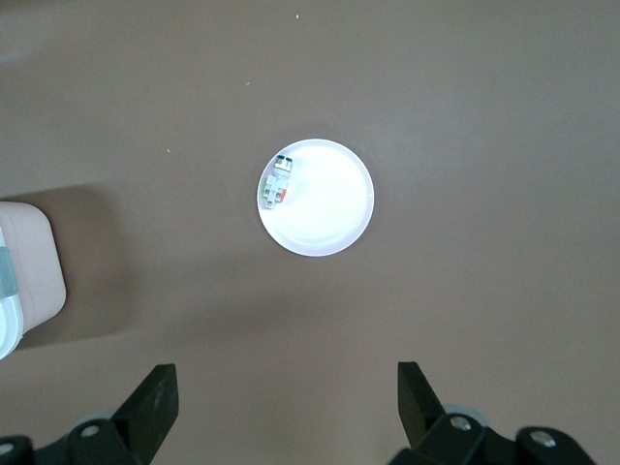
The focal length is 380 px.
how wide the plate located at column 324, row 213 is? Reply in plain English.
roughly 7.2 in

What's the depth to the plate located at column 324, row 213? Reply in plain English.
Roughly 24.0 in.

